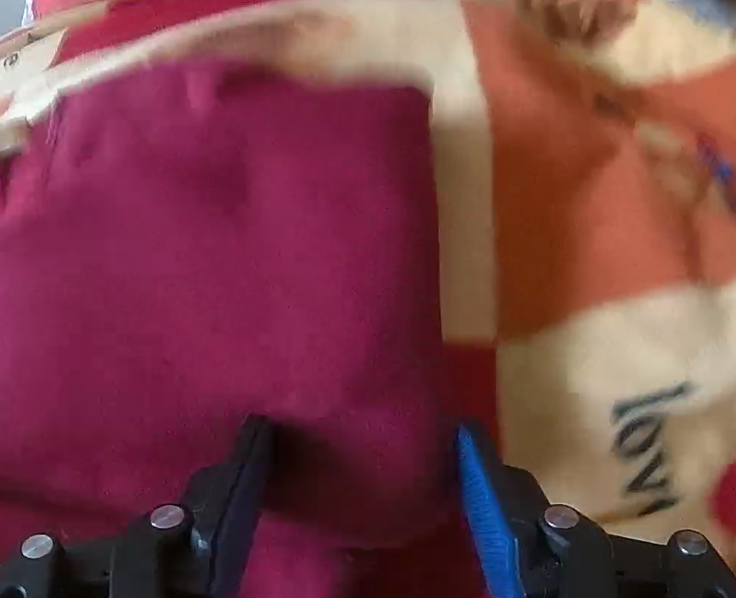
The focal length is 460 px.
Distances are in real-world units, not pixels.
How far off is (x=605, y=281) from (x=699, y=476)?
0.254 feet

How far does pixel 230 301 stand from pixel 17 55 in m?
0.392

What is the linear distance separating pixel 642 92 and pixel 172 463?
37.1 cm

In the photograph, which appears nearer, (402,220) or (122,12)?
(402,220)

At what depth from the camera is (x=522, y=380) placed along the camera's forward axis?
0.149m

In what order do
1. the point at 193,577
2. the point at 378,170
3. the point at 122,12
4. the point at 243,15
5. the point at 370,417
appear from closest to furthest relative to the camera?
the point at 193,577 < the point at 370,417 < the point at 378,170 < the point at 243,15 < the point at 122,12

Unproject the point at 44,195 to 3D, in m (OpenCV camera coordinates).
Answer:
(-0.138, -0.046, 0.157)

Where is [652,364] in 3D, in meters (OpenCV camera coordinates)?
(0.093, 0.021, 0.128)

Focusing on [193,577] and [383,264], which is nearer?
[193,577]

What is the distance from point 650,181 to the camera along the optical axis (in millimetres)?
169

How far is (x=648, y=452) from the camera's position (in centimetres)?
11.8

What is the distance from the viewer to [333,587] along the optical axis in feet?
0.325

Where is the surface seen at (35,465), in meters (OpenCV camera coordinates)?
(-0.106, 0.052, 0.111)

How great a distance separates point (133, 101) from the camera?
172mm

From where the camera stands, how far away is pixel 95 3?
0.340 metres

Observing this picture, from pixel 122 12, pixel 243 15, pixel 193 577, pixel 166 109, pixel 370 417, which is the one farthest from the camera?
pixel 122 12

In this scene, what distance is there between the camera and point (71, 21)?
0.299 metres

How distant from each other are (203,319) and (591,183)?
0.523 ft

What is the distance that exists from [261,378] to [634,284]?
0.129 metres

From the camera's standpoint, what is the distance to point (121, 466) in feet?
0.366

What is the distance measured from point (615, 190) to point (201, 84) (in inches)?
6.90

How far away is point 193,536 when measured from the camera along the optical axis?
0.068 m
